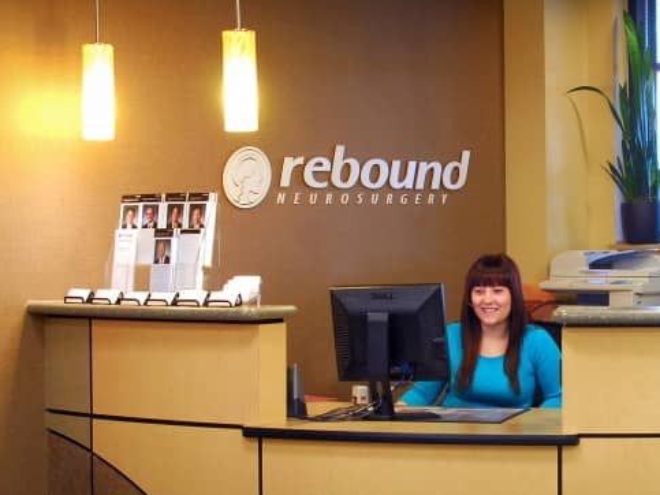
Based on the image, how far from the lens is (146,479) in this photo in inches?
169

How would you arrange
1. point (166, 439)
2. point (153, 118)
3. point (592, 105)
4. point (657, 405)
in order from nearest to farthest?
point (657, 405) < point (166, 439) < point (153, 118) < point (592, 105)

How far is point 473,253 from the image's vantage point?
234 inches

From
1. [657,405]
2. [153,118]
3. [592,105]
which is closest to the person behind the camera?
[657,405]

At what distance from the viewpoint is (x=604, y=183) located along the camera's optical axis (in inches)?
242

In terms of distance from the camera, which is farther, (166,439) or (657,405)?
(166,439)

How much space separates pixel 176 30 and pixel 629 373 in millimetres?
2588

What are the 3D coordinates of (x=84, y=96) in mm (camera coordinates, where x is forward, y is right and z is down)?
(4673, -890, -550)

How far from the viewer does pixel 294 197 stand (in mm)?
5544

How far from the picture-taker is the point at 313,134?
220 inches

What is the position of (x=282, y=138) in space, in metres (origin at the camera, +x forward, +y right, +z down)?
(5.53, -0.21, -0.48)

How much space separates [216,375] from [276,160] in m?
1.65

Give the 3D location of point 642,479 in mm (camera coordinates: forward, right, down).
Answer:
(3548, 902, 670)

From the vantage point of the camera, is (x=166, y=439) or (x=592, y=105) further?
(x=592, y=105)

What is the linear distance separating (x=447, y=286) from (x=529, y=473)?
89.6 inches

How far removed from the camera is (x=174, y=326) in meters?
4.17

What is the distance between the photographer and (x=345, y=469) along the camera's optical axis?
3.86 meters

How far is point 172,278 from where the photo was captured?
14.5 feet

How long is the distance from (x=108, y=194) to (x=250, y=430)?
1.42 metres

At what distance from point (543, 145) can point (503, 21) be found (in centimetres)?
64

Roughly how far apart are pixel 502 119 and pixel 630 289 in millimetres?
1132

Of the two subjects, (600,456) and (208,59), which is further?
(208,59)

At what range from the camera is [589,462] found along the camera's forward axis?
3.58 m
